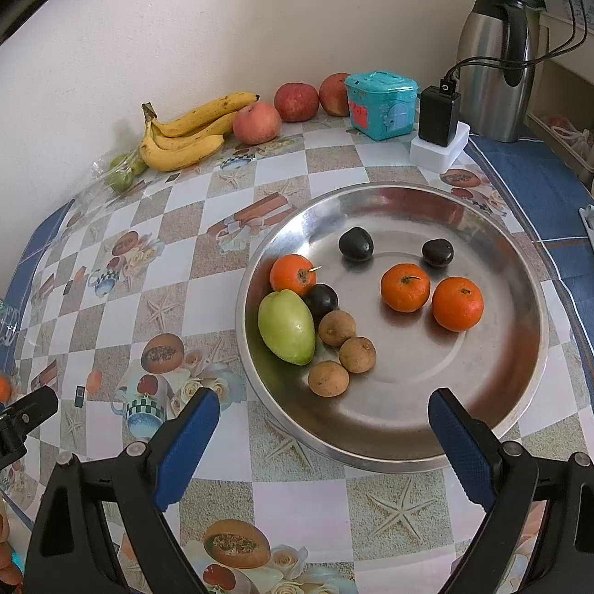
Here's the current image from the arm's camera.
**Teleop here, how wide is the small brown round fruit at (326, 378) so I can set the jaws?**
Approximately 2.7 cm.

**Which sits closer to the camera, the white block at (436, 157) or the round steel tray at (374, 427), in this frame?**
The round steel tray, it seems.

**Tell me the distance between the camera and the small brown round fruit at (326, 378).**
Depth: 17.8 cm.

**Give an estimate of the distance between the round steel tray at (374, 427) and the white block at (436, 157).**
I'd say 28.8 cm.

